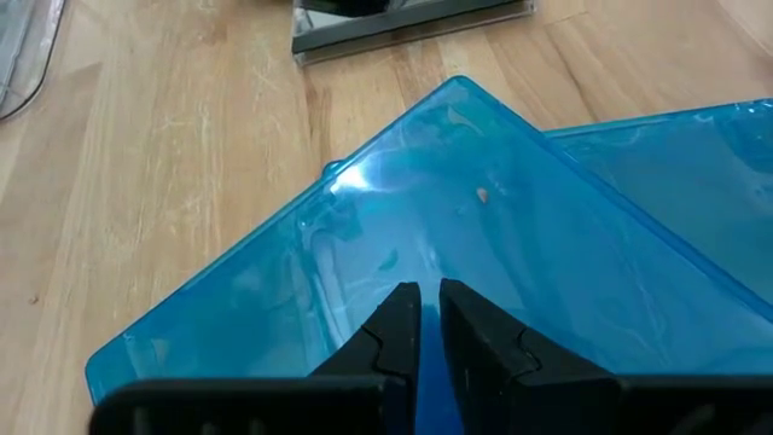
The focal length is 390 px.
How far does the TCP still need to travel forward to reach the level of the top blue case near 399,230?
2.6 centimeters
